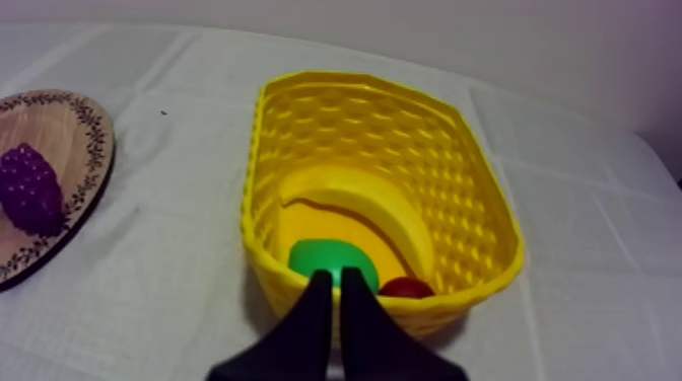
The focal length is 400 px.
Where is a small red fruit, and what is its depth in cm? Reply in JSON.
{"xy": [406, 288], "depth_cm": 27.3}
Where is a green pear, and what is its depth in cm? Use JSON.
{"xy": [327, 257], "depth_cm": 26.5}
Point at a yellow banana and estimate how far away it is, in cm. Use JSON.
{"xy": [370, 203], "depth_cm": 35.9}
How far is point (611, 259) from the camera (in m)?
0.396
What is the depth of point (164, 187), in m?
0.333
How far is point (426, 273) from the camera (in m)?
0.316
